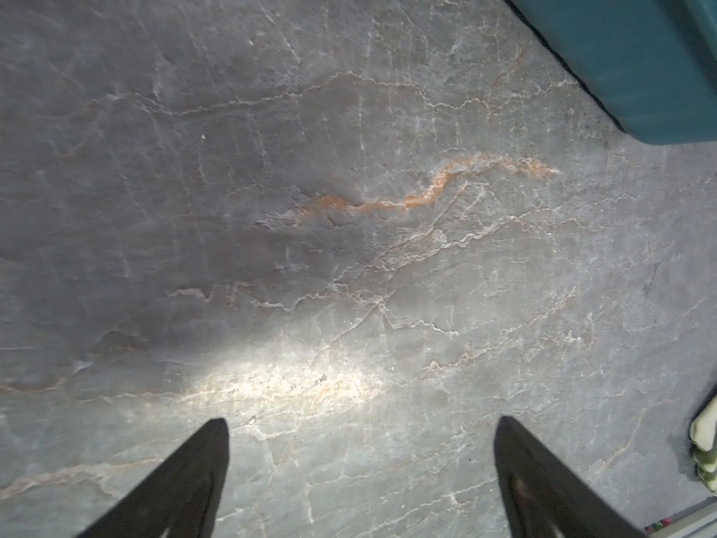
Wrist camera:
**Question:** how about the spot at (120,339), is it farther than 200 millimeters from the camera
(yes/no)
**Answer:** No

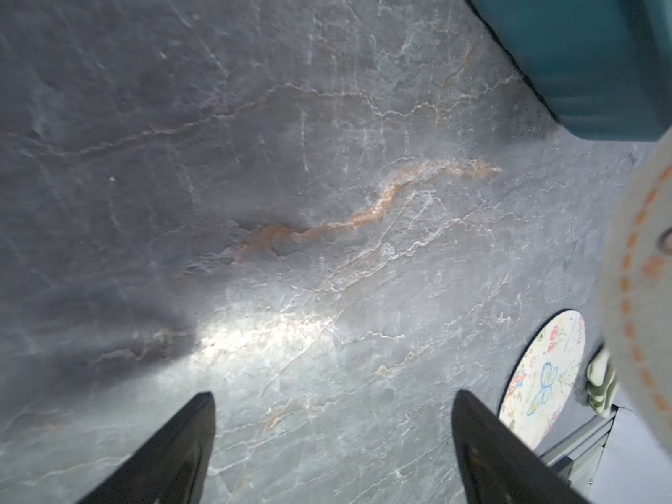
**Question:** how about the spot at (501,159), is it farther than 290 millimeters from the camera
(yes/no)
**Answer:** No

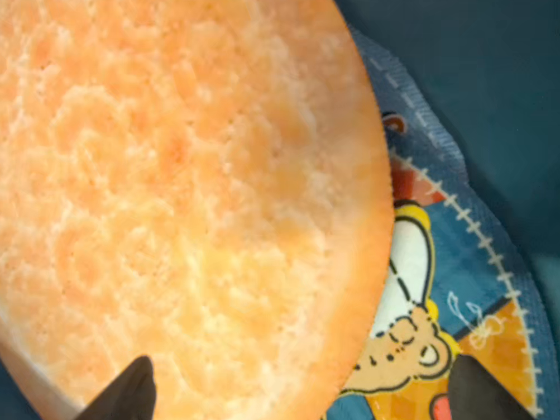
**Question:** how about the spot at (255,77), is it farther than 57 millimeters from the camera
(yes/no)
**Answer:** Yes

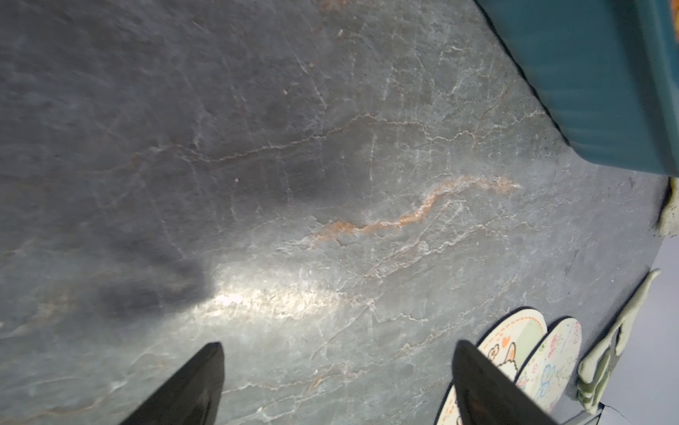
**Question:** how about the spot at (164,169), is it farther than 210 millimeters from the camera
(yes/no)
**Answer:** No

